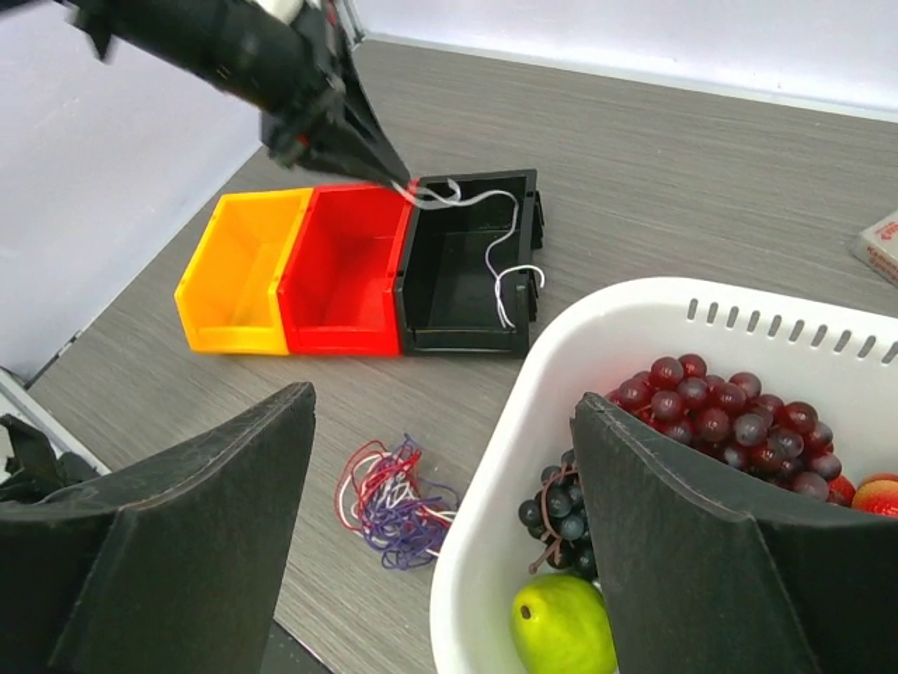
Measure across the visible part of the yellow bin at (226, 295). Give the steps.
Actual span ≈ 18.3 cm
Edges: (226, 353), (251, 192)
Apparent span = √((251 − 226)² + (353 − 192)²) = 163 px
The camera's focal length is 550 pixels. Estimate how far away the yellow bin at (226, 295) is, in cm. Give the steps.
Depth = focal length × actual span / apparent span = 550 × 18.3 / 163 = 61.7 cm
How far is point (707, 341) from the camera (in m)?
0.362
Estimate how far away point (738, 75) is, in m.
0.628
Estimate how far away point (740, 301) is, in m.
0.331
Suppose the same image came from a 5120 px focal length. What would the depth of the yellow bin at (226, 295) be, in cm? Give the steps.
Depth = focal length × actual span / apparent span = 5120 × 18.3 / 163 = 574.8 cm
